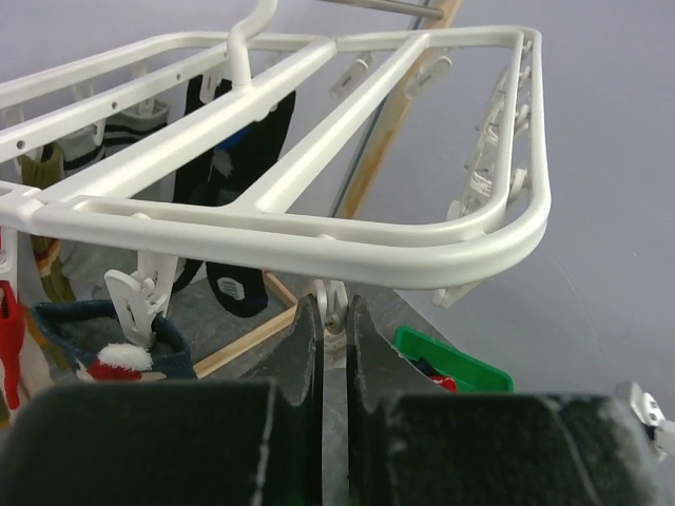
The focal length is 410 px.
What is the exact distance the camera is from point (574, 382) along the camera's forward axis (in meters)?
0.790

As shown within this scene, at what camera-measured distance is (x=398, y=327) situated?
87.4 centimetres

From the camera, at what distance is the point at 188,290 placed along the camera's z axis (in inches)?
29.65

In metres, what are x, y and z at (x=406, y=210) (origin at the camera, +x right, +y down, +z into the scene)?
(0.140, -0.098, 0.918)

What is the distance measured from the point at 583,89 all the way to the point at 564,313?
39.0 cm

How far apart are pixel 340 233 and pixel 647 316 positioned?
761 mm

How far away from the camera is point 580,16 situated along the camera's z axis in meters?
0.609

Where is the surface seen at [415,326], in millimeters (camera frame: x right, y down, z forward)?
(155, 156, 897)

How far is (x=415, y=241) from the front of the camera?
10.9 cm

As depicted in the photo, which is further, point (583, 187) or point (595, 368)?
point (595, 368)

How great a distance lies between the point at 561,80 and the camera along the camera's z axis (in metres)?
0.649

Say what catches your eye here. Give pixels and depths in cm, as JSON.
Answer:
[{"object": "white peg clip", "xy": [336, 309], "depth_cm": 12.5}]

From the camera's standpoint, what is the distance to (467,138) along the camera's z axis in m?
0.779

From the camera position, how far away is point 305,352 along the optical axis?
9.2cm

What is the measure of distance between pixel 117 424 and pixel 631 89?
2.490 ft

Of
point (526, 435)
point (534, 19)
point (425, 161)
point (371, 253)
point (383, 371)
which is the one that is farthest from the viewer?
point (425, 161)

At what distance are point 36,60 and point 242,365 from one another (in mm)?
489

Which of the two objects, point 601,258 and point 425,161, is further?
point 425,161
